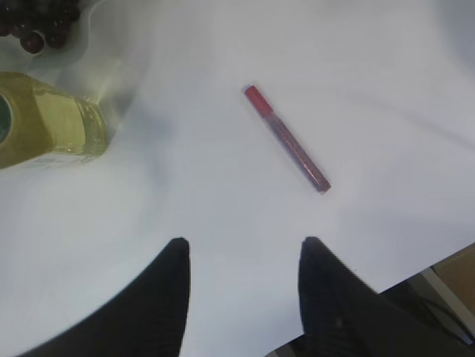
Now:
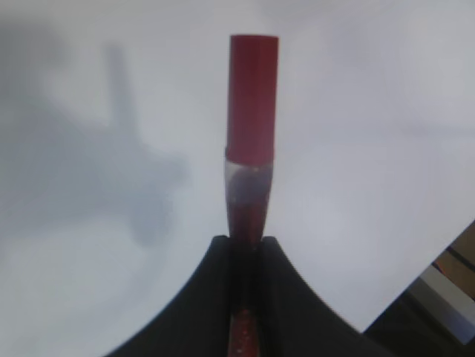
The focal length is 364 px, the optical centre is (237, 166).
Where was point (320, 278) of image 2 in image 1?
[392, 227]
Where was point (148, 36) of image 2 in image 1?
[318, 22]
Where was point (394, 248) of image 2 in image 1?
[453, 221]
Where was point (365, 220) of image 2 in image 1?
[437, 194]
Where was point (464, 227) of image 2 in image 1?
out of view
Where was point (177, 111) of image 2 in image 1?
[323, 78]
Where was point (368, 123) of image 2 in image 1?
[457, 123]
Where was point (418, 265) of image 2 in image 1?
[468, 241]
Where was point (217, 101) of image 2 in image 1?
[353, 78]
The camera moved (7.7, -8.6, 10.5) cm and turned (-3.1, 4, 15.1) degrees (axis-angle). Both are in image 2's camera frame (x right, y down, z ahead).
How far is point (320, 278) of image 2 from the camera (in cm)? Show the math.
Same point in image 1: (392, 227)
Lens distortion: small
Without the rotation = (392, 227) rotated by (3.1, -4, -15.1) degrees = (370, 168)
Shift in y = 168 - 278 = -110 px
Pixels from centre = 168 - 166 = 2 px
Depth = (focal length * move down - pixels from centre * move ahead) / shift = (364 * (-8.6) - 2 * 10.5) / (-110) = (-3130.4 - 21) / (-110) = -3151.4 / (-110) = 28.6 cm
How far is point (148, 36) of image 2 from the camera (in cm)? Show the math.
Same point in image 1: (318, 22)
Lens distortion: small
Without the rotation = (318, 22) rotated by (3.1, -4, -15.1) degrees = (250, -13)
Shift in x = 250 - 148 = 102 px
Pixels from centre = 250 - 237 = 13 px
Depth = (focal length * move right - pixels from centre * move ahead) / shift = (364 * 7.7 - 13 * 10.5) / 102 = (2802.8 - 136.5) / 102 = 2666.3 / 102 = 26.1 cm
